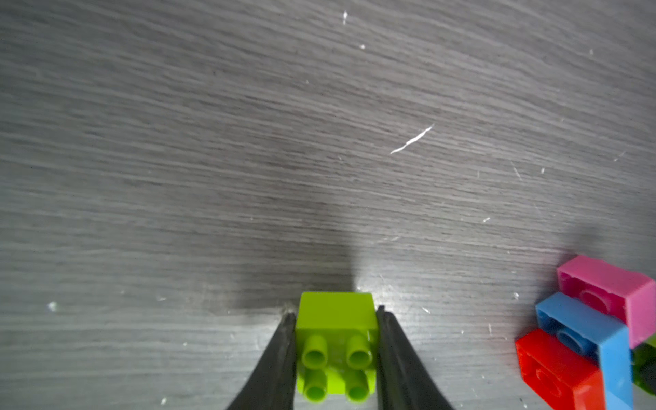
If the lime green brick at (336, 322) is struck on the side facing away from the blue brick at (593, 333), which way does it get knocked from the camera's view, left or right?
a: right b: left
a
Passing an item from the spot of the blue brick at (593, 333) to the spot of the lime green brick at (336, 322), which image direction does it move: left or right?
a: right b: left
b
